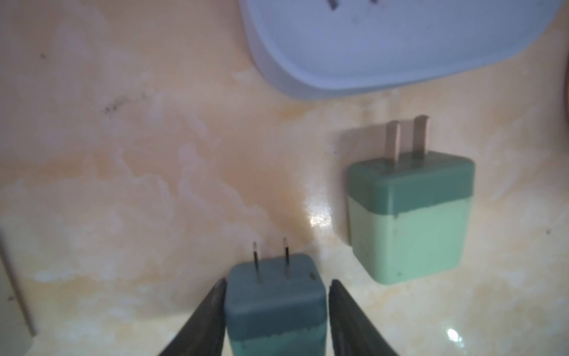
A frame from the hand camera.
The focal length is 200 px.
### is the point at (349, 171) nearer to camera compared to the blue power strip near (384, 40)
no

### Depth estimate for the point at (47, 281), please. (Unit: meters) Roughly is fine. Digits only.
0.09

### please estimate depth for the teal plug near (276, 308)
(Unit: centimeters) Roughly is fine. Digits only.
8

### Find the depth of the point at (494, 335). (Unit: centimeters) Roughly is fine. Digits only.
14

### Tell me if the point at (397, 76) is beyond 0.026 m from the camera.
yes

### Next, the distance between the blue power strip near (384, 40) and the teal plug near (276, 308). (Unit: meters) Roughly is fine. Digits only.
0.09

